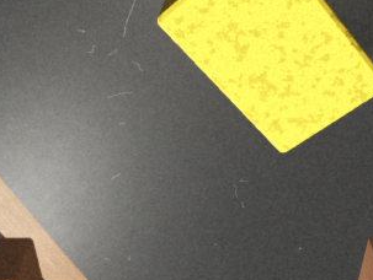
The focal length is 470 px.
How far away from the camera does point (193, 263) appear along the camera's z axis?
340 mm

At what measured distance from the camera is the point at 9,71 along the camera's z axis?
26.1 centimetres

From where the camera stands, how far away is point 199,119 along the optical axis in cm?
27.1

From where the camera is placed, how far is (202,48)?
20.6cm

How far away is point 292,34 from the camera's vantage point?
0.20m
